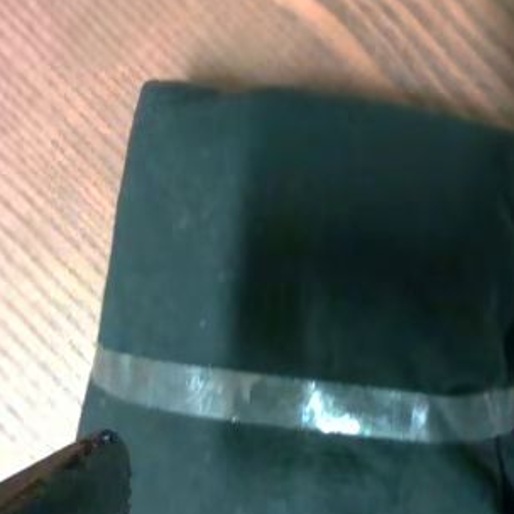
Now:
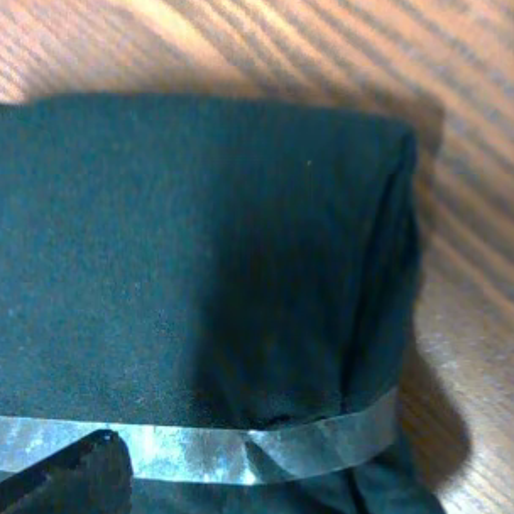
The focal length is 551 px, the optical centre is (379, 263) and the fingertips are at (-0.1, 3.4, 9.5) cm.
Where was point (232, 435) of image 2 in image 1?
[420, 399]
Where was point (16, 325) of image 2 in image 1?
[224, 290]
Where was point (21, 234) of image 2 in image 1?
[234, 209]
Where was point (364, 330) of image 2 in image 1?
out of view
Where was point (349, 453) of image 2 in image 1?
[501, 423]
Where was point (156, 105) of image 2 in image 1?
[357, 110]
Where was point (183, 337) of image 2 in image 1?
[382, 315]
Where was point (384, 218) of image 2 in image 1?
out of view
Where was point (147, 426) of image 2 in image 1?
[343, 386]
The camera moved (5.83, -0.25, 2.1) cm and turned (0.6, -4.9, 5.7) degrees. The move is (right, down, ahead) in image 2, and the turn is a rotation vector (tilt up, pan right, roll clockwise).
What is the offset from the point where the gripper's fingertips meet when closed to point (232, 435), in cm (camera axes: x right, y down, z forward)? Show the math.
Match in image 1: (420, 399)
Lens distortion: small
Corrected for the turn = (420, 399) rotated by (-0.6, 4.9, -5.7) degrees = (482, 400)
Parallax in x = 482 − 232 = 250 px
Pixels from centre = 482 − 379 = 103 px
Depth = (focal length × move right − pixels from centre × move ahead) / parallax = (551 × 5.83 − 103 × 2.1) / 250 = (3212.33 − 216.3) / 250 = 2996.03 / 250 = 12.0 cm
Right of the camera = (x − centre x) × depth / focal length = (232 − 379) × 12.0 / 551 = -3.2 cm
Down from the camera = (y − centre y) × depth / focal length = (435 − 263) × 12.0 / 551 = 3.7 cm
Offset = (right, down, depth) − fingertips = (-3.2, 3.7, 12.0) − (-0.1, 3.4, 9.5) = (-3.1, 0.3, 2.5) cm
Is that point where the fingertips would close? no
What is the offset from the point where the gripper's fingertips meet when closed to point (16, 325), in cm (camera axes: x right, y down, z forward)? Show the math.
Match in image 1: (224, 290)
Lens distortion: small
Corrected for the turn = (224, 290) rotated by (-0.6, 4.9, -5.7) degrees = (277, 308)
Parallax in x = 277 − 16 = 261 px
Pixels from centre = 277 − 379 = -102 px
Depth = (focal length × move right − pixels from centre × move ahead) / parallax = (551 × 5.83 − (-102) × 2.1) / 261 = (3212.33 − (-214.2)) / 261 = 3426.53 / 261 = 13.1 cm
Right of the camera ≈ -8.8 cm
Down from the camera ≈ 1.5 cm
Offset = (right, down, depth) − fingertips = (-8.8, 1.5, 13.1) − (-0.1, 3.4, 9.5) = (-8.7, -1.9, 3.6) cm
Is that point where the fingertips would close? no
